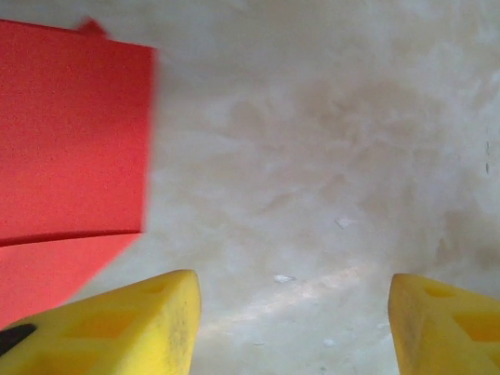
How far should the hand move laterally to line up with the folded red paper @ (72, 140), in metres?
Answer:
0.115 to the left
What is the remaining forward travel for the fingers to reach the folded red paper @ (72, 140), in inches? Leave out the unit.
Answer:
4.1
